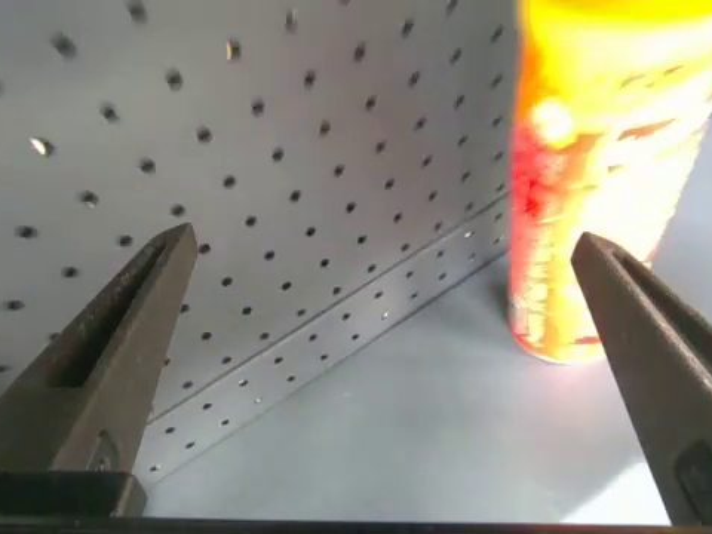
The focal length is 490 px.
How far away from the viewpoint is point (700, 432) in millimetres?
81

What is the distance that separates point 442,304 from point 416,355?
0.143 feet

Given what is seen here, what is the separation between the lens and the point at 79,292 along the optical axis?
0.653ft

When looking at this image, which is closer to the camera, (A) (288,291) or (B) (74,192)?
(B) (74,192)

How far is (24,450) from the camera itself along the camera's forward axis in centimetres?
6.6

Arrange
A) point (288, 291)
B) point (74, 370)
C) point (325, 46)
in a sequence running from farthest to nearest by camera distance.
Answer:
point (288, 291) > point (325, 46) > point (74, 370)

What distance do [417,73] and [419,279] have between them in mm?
135

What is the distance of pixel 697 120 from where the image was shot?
0.17m

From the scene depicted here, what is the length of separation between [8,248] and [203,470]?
180 mm

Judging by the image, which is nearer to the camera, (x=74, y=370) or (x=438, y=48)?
(x=74, y=370)

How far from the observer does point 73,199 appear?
176 mm

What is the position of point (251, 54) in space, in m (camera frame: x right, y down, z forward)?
(-0.039, -0.079, 0.180)

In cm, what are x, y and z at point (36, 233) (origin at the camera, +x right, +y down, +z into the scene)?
(-11.9, -1.2, 17.6)

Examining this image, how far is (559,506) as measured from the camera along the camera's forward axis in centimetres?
25.1

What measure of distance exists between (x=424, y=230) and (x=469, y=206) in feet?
0.12

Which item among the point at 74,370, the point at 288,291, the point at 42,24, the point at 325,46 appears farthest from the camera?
the point at 288,291

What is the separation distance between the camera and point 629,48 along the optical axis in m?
0.15

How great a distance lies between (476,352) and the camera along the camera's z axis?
315 millimetres

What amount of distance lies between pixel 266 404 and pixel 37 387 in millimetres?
240

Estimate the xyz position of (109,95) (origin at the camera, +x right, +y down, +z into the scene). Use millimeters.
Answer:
(-84, -58, 163)

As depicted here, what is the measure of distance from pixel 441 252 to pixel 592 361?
114 millimetres

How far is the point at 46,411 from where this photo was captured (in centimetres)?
7.2

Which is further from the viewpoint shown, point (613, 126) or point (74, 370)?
point (613, 126)
